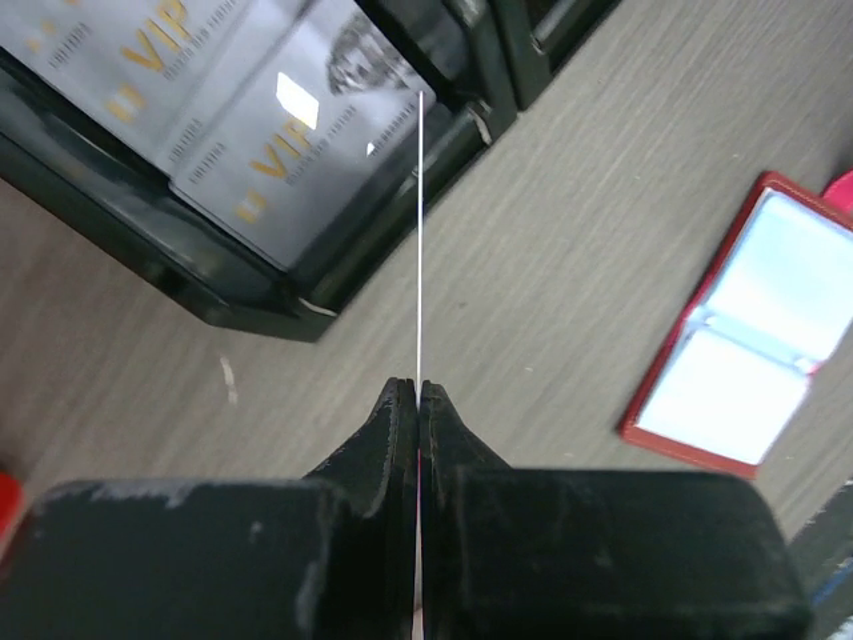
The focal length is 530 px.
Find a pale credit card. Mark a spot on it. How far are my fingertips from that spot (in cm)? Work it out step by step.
Where the fingertips would meet: pixel (415, 387), depth ~ 14.9 cm
Pale credit card: pixel (327, 107), depth ~ 19.2 cm
Forward = object depth - fingertip depth = 19.2 - 14.9 = 4.3 cm
Right of the fingertips ~ -3.4 cm
Down from the fingertips ~ -9.8 cm
Distance = sqrt(forward**2 + right**2 + down**2) = sqrt(4.3**2 + (-3.4)**2 + (-9.8)**2) = 11.2 cm
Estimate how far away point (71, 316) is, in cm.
21.7
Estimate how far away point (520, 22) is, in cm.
15.3
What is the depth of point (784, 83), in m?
0.25
